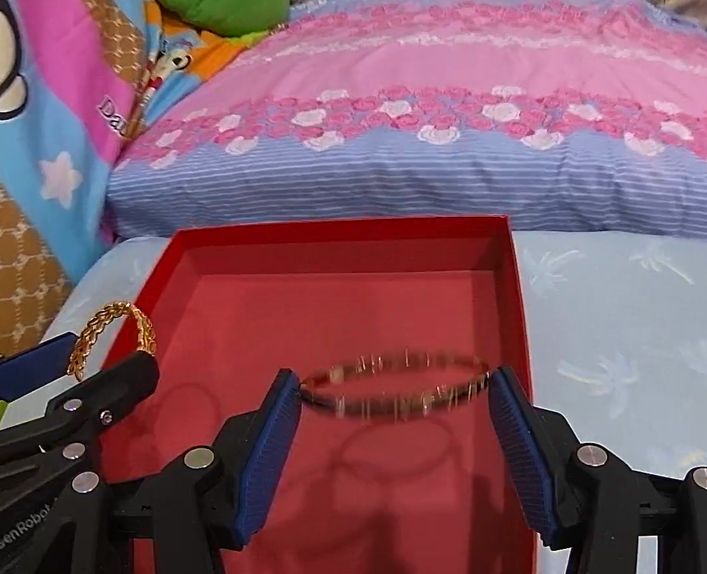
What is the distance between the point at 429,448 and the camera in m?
0.199

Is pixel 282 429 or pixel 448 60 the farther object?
pixel 448 60

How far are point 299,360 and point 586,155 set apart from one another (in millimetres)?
273

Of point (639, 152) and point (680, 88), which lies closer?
point (639, 152)

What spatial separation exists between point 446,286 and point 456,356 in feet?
0.181

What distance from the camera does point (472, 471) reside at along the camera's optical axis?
0.606 ft

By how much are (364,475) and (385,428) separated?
0.095ft

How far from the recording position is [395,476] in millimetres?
193

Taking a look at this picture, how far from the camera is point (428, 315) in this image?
0.839 feet

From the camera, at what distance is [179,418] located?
23.9 centimetres

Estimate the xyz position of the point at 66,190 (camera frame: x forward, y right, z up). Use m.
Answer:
(0.358, -0.316, 0.100)

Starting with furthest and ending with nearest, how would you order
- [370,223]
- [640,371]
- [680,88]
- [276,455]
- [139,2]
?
[139,2] > [680,88] > [370,223] > [640,371] > [276,455]

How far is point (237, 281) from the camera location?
0.310 meters

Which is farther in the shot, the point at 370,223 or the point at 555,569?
the point at 370,223

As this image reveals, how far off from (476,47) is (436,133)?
270mm

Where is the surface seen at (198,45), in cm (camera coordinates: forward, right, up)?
(61.3, -29.2, 43.0)

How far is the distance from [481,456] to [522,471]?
12.2 centimetres

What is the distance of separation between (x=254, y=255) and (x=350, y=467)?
166mm

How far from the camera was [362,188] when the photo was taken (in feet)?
1.117

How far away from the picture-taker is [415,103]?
0.388 metres

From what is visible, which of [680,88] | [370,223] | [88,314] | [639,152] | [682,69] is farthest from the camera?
[682,69]

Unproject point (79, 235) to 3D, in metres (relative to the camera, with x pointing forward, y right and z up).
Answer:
(0.382, -0.308, 0.055)

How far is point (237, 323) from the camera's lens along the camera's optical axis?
283mm
